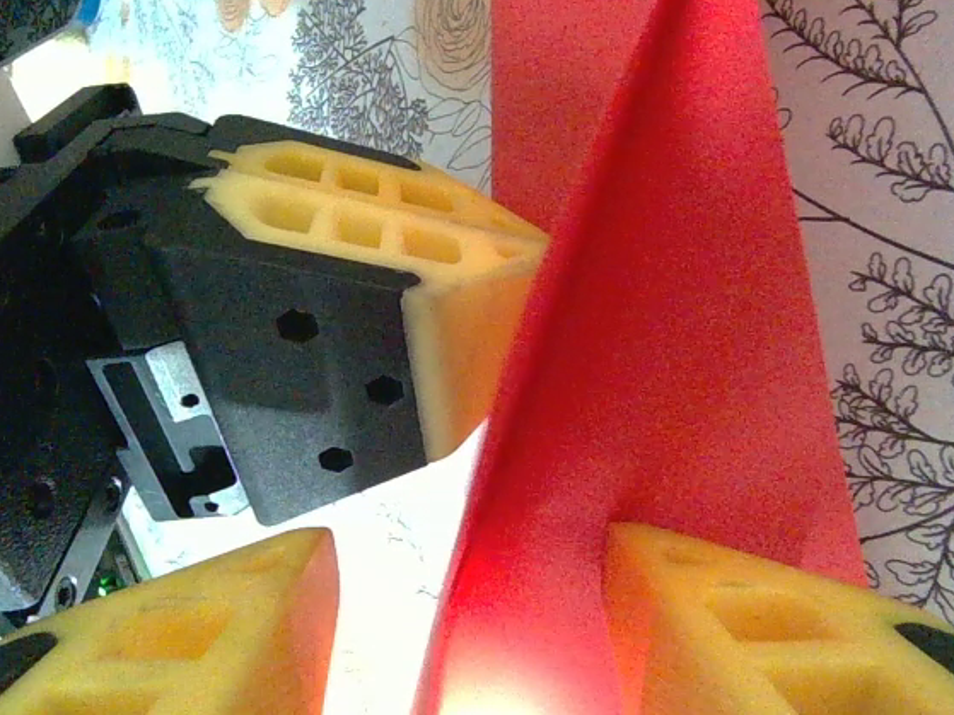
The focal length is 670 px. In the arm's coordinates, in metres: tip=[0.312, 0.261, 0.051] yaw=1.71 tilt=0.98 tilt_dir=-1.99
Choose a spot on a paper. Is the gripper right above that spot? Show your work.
Paper: pixel (663, 323)
Going straight down, the gripper lands at: (580, 524)
Gap right in the image ≈ 0.016 m
Gap up in the image ≈ 0.033 m
Image right, in the arm's axes = (cos(yaw), sin(yaw)) = (cos(1.71), sin(1.71)) = (-0.139, 0.990)
Image up, in the arm's axes = (-sin(yaw), cos(yaw)) = (-0.990, -0.139)
Move = gap right × image right + gap up × image up = 0.016 × (-0.139, 0.990) + 0.033 × (-0.990, -0.139) = (-0.035, 0.011) m
Goal = tip + move = (0.312, 0.261) + (-0.035, 0.011) = (0.277, 0.272) m
Length of the move = √((-0.035)² + 0.011²) = 0.037 m
Lined up (within 0.02 m)? 0.037 ≥ 0.02, so no
